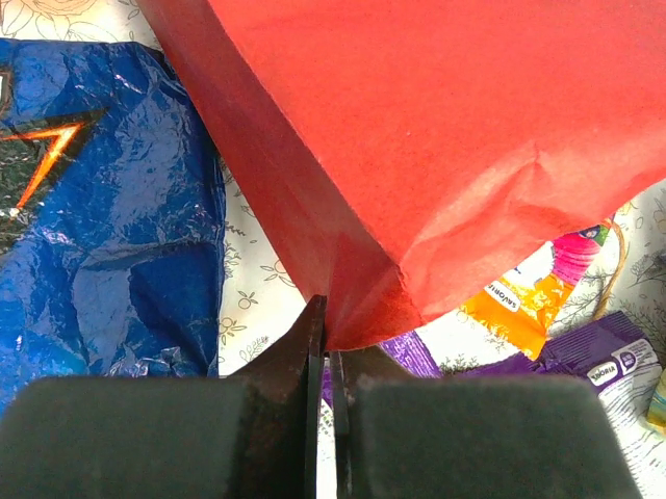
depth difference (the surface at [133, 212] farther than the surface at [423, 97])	10 cm
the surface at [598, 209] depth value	8 cm
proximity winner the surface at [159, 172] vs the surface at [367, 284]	the surface at [367, 284]
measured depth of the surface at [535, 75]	9 cm
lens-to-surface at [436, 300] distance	8 cm
